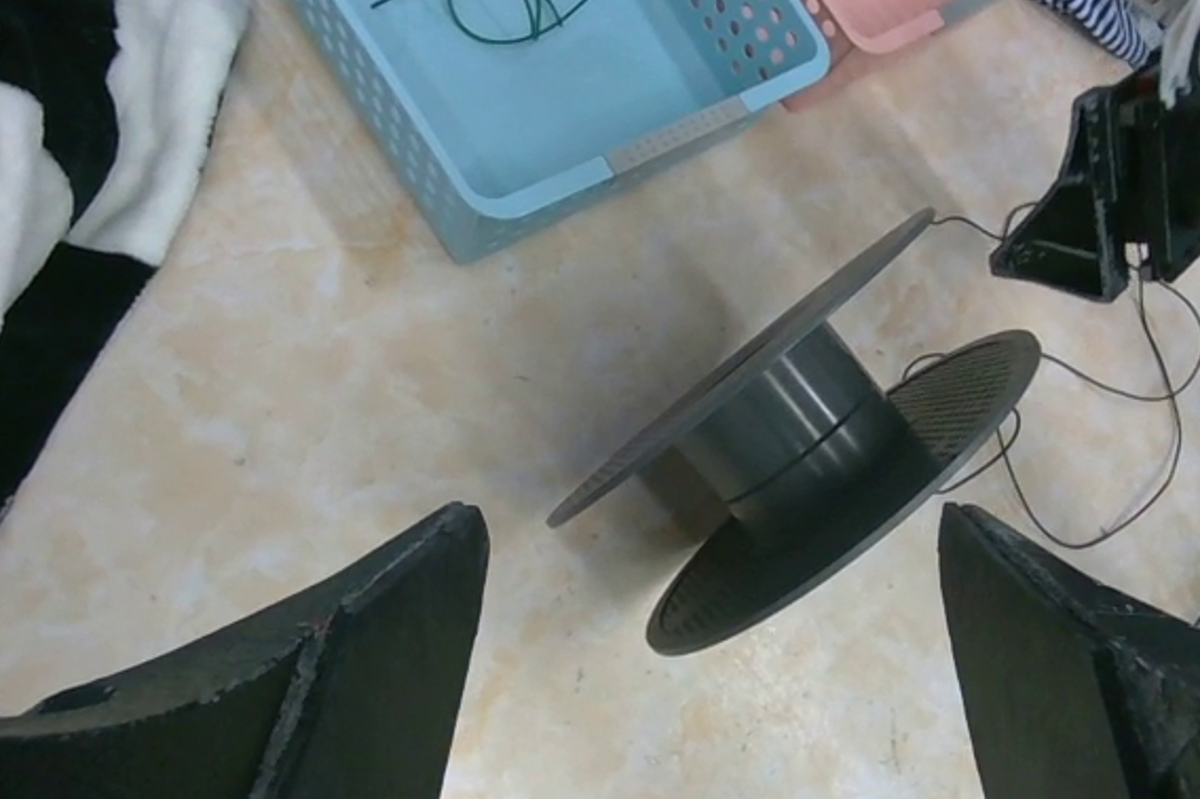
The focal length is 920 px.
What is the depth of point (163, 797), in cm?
6.3
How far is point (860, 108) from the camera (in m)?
0.569
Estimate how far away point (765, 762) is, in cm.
44.7
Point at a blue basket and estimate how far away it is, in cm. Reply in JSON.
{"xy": [525, 125], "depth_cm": 47.6}
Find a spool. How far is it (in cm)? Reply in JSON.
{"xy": [822, 453], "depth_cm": 34.5}
